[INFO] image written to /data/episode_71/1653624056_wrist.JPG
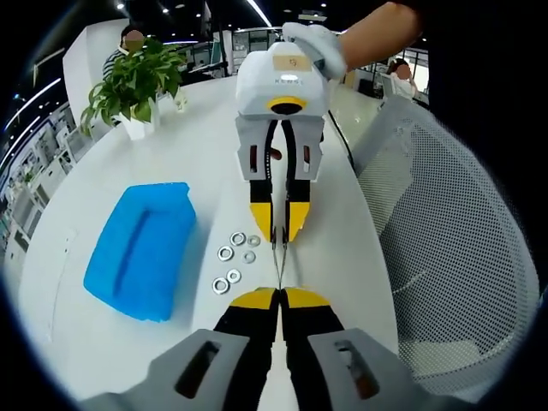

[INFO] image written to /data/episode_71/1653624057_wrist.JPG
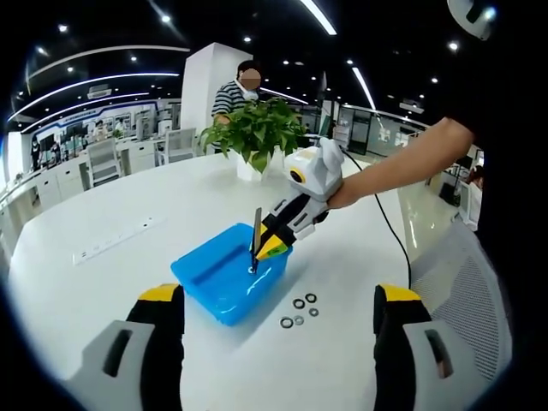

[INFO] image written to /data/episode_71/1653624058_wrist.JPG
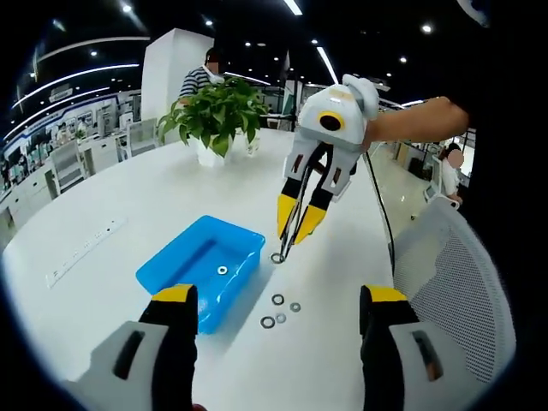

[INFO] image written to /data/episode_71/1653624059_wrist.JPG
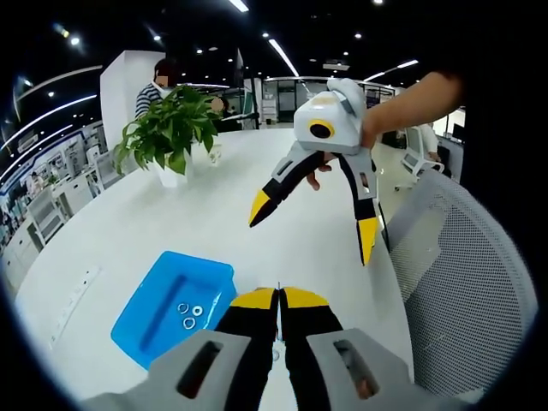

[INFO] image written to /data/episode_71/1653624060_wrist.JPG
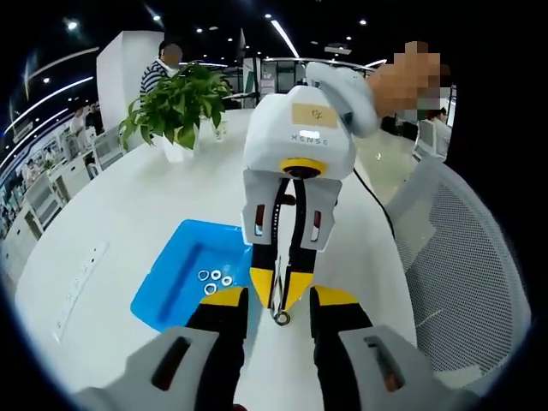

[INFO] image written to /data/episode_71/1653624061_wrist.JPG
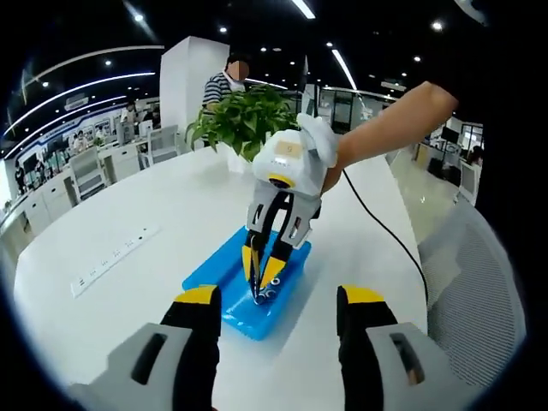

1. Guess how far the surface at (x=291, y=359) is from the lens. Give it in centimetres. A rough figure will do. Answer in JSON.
{"result_cm": 16}
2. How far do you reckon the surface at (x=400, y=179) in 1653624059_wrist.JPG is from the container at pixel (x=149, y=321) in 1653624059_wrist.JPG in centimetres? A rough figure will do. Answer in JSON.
{"result_cm": 310}
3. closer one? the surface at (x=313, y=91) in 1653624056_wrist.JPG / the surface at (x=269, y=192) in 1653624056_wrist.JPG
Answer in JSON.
{"result": "surface at (x=313, y=91) in 1653624056_wrist.JPG"}
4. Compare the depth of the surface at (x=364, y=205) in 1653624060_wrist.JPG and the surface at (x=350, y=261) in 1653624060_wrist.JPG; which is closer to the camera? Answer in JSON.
{"result": "surface at (x=350, y=261) in 1653624060_wrist.JPG"}
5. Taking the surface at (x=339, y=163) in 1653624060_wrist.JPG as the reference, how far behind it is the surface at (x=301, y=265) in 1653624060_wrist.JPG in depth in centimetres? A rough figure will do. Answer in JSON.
{"result_cm": 6}
